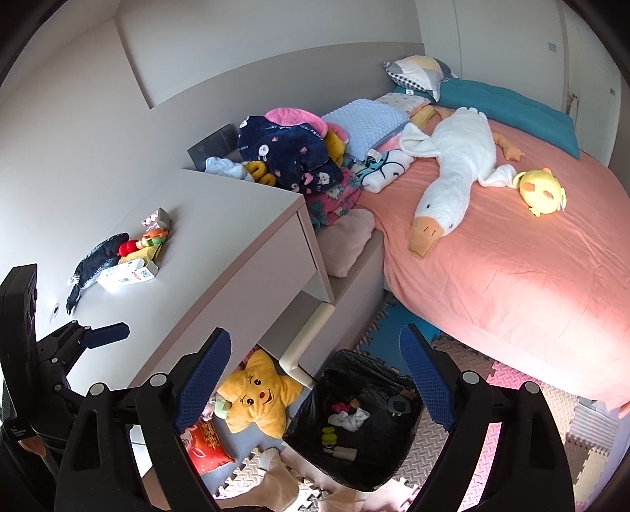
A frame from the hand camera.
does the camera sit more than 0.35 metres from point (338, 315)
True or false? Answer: True.
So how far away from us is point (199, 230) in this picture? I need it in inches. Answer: 14.3 inches.
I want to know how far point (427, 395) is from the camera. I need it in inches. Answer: 3.0 inches.
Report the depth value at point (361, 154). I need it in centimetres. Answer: 71.8 centimetres.
